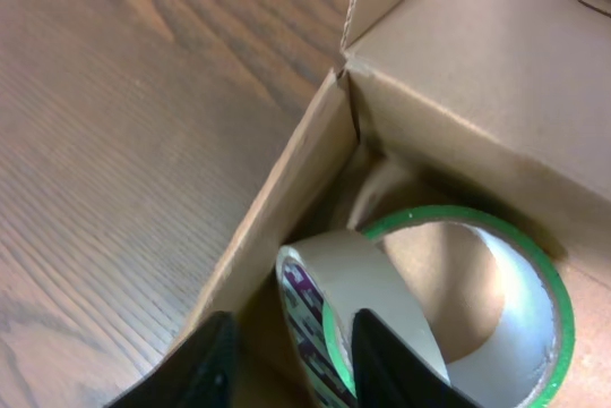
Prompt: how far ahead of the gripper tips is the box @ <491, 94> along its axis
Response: 3.1 centimetres.

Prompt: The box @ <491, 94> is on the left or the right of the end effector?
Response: Right!

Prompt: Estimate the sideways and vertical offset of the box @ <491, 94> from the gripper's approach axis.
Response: Right by 5.4 centimetres, up by 5.7 centimetres.

